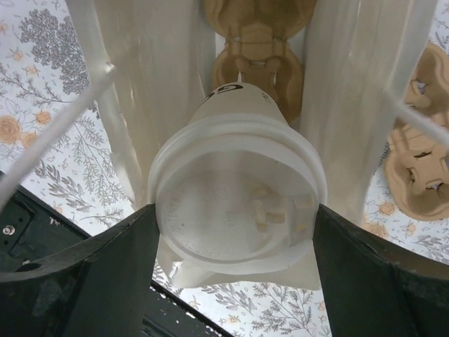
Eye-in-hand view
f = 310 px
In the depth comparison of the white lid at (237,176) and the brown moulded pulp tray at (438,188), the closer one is the white lid.
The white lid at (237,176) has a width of 82 millimetres.
